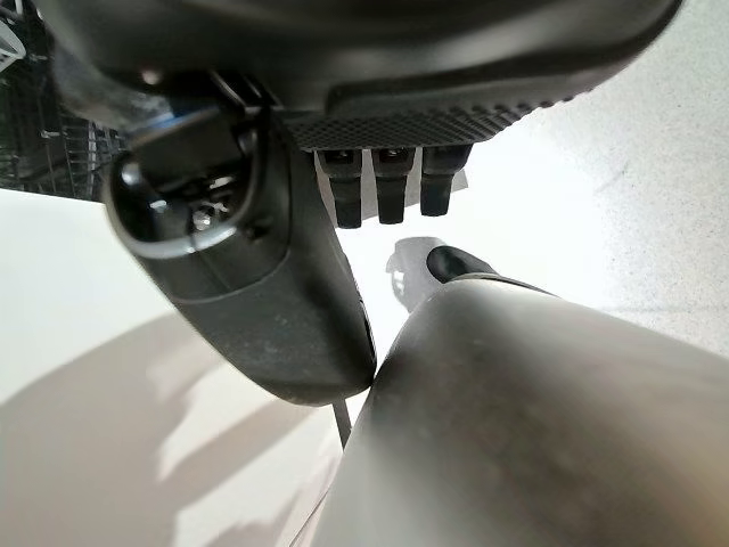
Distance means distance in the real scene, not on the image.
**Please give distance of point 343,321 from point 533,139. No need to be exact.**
Just about 65 cm.

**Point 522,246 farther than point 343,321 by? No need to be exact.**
52 cm behind.

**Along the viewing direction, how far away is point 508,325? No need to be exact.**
Around 9 cm.

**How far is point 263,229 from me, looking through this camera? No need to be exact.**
About 5 cm from the camera.

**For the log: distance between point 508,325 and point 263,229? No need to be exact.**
They're about 7 cm apart.

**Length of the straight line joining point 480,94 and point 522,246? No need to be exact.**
Close to 58 cm.

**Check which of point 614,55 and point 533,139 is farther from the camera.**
Point 533,139, by depth.

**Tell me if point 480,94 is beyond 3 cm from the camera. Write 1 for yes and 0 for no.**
1

